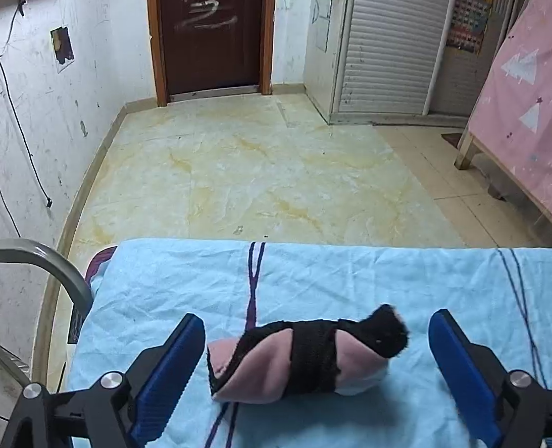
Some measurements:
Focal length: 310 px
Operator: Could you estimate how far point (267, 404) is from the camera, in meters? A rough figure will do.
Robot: 0.14 m
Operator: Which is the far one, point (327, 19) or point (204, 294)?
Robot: Point (327, 19)
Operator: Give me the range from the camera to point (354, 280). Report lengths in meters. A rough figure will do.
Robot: 0.20 m
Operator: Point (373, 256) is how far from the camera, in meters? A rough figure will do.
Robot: 0.21 m
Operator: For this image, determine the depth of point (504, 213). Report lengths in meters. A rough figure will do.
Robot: 1.38 m
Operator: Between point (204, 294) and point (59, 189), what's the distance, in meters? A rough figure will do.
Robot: 1.36 m
